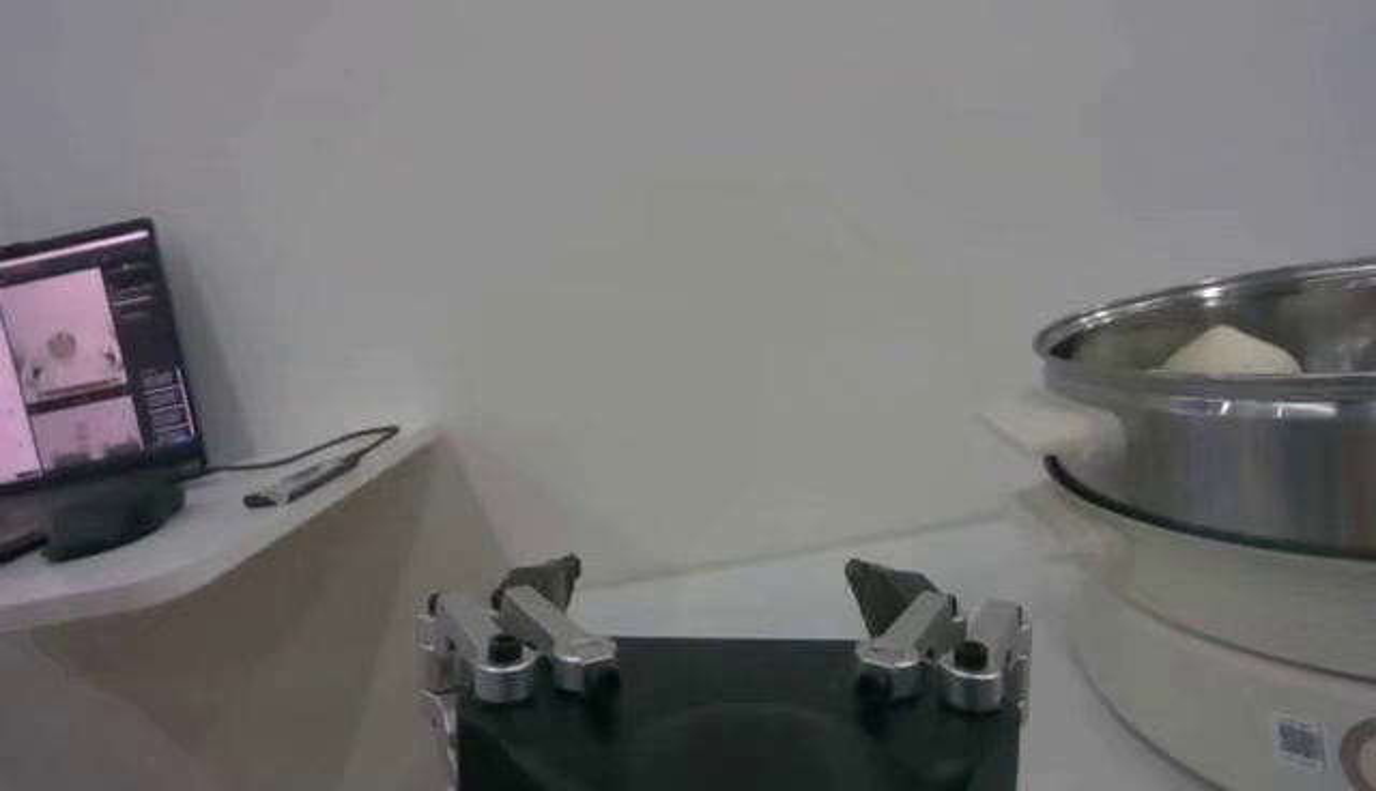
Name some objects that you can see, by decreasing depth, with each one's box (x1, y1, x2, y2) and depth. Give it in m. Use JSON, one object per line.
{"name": "black laptop", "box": [0, 219, 206, 561], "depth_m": 0.706}
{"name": "white electric steamer pot", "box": [983, 260, 1376, 791], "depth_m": 0.308}

